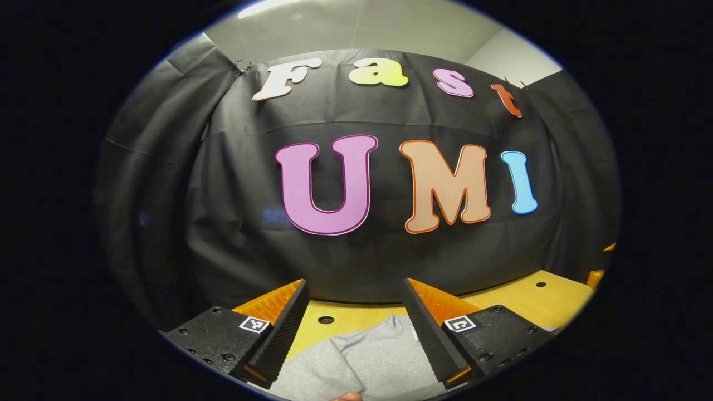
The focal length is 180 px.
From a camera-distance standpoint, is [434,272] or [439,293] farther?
[434,272]

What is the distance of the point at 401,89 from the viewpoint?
0.563m

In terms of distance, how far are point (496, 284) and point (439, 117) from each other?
76.9cm

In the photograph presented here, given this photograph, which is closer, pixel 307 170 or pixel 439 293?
pixel 439 293

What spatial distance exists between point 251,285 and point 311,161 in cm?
56.2

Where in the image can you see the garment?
(362, 356)

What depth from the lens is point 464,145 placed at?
52.2 cm

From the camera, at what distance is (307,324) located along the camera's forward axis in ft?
1.361

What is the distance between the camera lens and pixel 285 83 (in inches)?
23.18

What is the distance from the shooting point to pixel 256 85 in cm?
58.4

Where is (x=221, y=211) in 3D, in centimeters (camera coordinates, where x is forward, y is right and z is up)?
(50.9, -48.3, -3.7)

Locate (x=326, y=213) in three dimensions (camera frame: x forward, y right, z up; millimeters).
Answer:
(543, -91, -36)

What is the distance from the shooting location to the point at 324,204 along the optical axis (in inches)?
21.58

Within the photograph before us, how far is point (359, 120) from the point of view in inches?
21.67

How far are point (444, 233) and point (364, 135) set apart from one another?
442 millimetres

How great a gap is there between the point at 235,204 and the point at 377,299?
25.26 inches

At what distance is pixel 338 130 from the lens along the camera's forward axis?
549 millimetres
